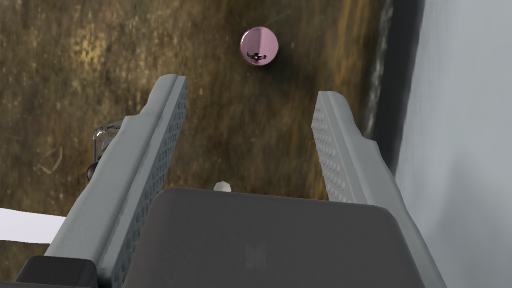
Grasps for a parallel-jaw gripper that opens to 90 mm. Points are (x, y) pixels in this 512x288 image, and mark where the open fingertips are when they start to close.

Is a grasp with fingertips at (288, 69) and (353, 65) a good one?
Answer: No

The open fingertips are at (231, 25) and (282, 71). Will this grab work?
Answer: Yes

